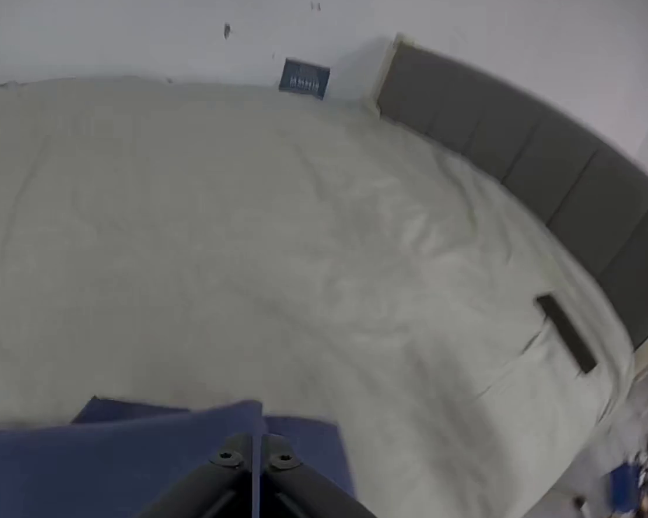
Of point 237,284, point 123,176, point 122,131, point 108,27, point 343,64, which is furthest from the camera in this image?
point 343,64

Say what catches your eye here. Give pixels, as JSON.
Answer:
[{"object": "shirt", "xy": [67, 483]}]

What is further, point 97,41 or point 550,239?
point 97,41

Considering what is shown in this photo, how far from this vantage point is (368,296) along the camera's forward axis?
30.2 centimetres

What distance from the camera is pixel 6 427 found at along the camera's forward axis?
0.364ft

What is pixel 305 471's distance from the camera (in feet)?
0.254

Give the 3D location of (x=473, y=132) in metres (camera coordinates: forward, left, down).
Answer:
(0.810, -0.410, -0.339)

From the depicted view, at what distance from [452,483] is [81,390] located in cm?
25.9

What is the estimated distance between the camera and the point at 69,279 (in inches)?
7.93

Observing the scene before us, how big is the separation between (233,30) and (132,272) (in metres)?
0.991

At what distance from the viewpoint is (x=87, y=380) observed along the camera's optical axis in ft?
0.518

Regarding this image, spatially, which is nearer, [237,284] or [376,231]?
[237,284]

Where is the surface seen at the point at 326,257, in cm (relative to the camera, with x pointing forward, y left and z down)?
(32.2, -0.3, -0.1)

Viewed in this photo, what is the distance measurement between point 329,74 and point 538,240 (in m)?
0.934

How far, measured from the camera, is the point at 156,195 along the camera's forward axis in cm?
30.8

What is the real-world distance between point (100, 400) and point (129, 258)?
0.125 meters

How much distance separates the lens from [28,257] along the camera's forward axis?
19.8 centimetres

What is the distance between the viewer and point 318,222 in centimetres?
36.1
